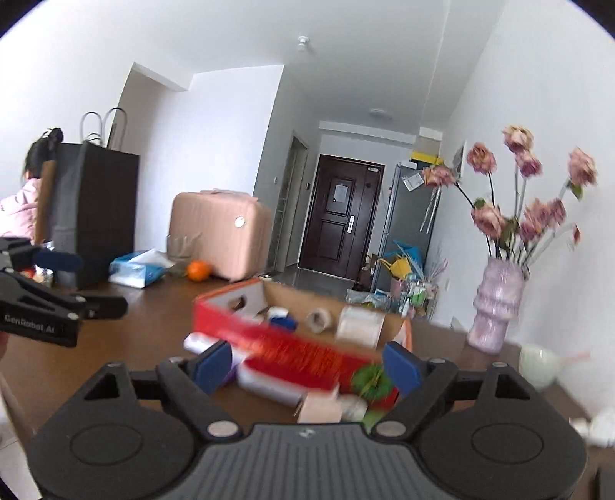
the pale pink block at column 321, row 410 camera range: 1ft
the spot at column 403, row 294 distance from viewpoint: 8ft
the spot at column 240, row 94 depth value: 9ft
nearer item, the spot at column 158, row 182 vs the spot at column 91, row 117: the spot at column 91, row 117
